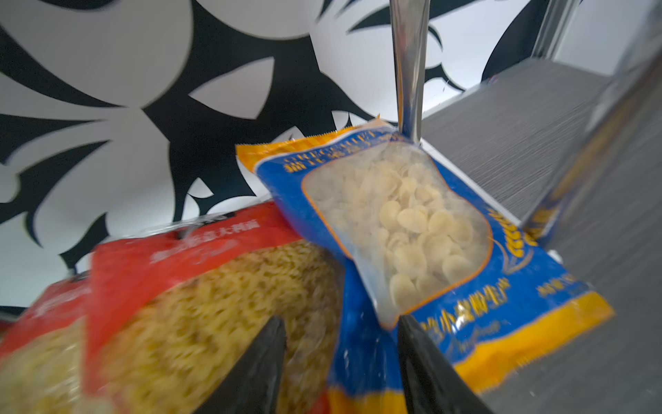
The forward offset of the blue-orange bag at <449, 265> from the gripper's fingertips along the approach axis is 4.1 centimetres.
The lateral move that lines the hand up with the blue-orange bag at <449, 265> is 6.5 centimetres right.
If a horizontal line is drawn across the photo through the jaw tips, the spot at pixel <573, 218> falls above it.
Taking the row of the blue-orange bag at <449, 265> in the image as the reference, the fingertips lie below it.
